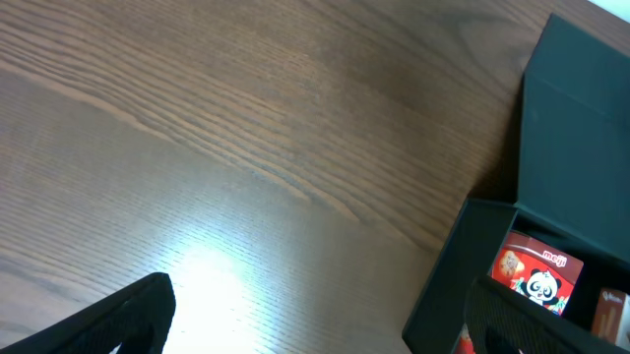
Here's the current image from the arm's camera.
The real-world distance between the point at (611,70) and the point at (541,63) is approximately 92 mm.
Going straight from the point at (363,331) to the point at (336,91) covers 277 mm.
From the viewpoint of this photo, the point at (363,331) is 370 mm away.
Of the point at (611,70) and the point at (23,212), the one nearer the lens is the point at (23,212).
From the viewpoint of this photo, the point at (541,63) is 378 mm away.
The point at (23,212) and the point at (237,137) are 236 mm apart.
The estimated depth of the point at (413,293) from the camera is 374 mm.
From the lens, the point at (237,137) is about 348 mm away.
